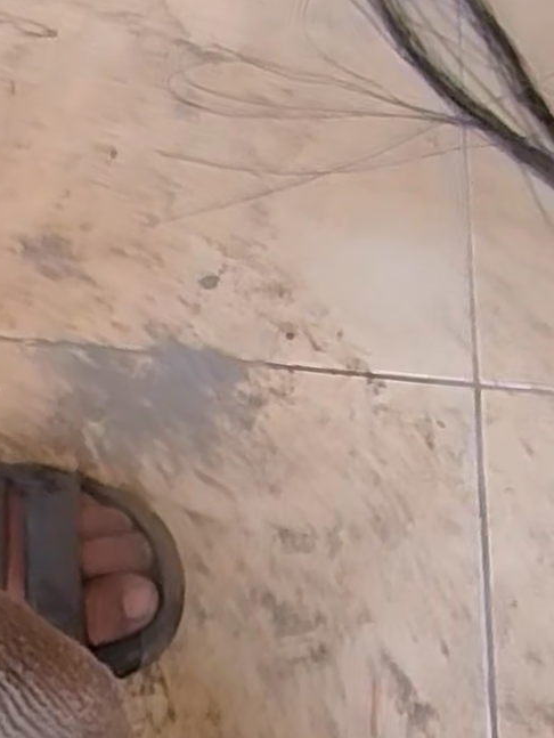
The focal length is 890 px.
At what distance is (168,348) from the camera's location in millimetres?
593

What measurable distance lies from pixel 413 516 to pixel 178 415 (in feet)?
0.506

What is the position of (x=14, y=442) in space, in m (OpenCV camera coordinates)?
(-0.165, 0.045, 0.553)

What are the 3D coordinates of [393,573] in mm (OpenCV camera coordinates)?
(64, 112, 514)

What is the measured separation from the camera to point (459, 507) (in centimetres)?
53.5

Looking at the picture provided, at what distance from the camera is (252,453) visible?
550 millimetres

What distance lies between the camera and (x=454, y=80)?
742 mm

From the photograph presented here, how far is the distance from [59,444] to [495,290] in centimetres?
30.9

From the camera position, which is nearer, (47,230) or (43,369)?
(43,369)

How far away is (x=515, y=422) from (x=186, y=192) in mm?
289

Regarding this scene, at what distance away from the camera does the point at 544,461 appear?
1.825 ft

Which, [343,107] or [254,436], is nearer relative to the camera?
[254,436]

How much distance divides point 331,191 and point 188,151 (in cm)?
11.6

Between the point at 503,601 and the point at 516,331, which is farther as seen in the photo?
the point at 516,331

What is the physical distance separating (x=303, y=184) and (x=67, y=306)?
0.667ft

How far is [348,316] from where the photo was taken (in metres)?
0.603

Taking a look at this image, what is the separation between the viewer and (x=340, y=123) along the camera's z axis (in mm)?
698

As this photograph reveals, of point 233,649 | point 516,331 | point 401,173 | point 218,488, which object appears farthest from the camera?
point 401,173

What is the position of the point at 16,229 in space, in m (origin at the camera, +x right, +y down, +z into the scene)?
(-0.192, -0.102, 0.640)

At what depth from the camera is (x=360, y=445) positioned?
55.1 centimetres

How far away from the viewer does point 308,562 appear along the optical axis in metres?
0.516

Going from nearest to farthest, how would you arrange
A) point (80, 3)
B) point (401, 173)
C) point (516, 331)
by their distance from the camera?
point (516, 331), point (401, 173), point (80, 3)

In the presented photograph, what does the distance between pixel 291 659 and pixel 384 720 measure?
55 mm
